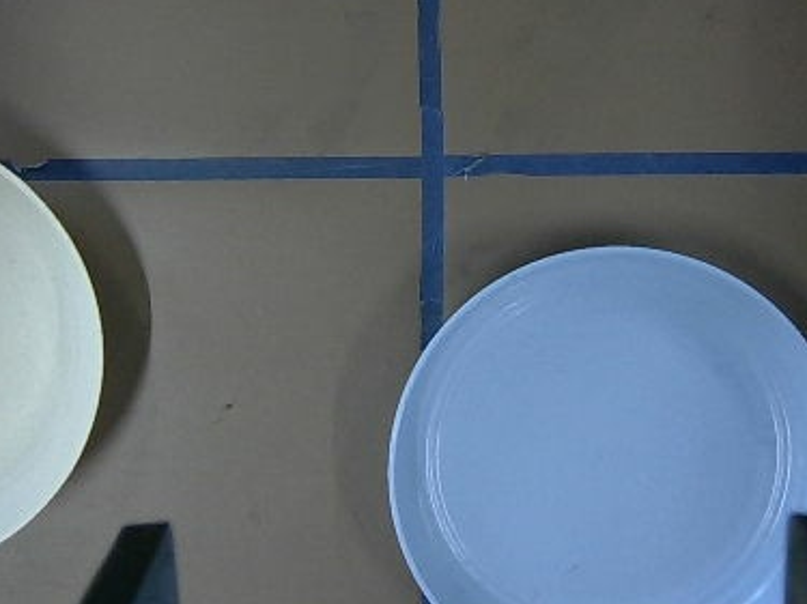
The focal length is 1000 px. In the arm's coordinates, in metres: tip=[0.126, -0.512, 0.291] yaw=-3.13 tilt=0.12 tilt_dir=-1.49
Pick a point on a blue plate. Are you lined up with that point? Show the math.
Blue plate: pixel (620, 465)
Going straight down, the gripper lands at: (435, 309)
Error right in the image: about 0.084 m
Error up in the image: about -0.074 m
Image right, in the arm's axes = (cos(yaw), sin(yaw)) = (cos(-3.13), sin(-3.13)) = (-1.000, -0.012)
Image up, in the arm's axes = (-sin(yaw), cos(yaw)) = (0.012, -1.000)
Move = error right * image right + error up * image up = 0.084 * (-1.000, -0.012) + (-0.074) * (0.012, -1.000) = (-0.085, 0.073) m
New position = tip + move = (0.126, -0.512) + (-0.085, 0.073) = (0.041, -0.439) m
Distance to move = sqrt((-0.085)^2 + 0.073^2) = 0.112 m
Lined up (within 0.02 m)? 0.112 >= 0.02, so no
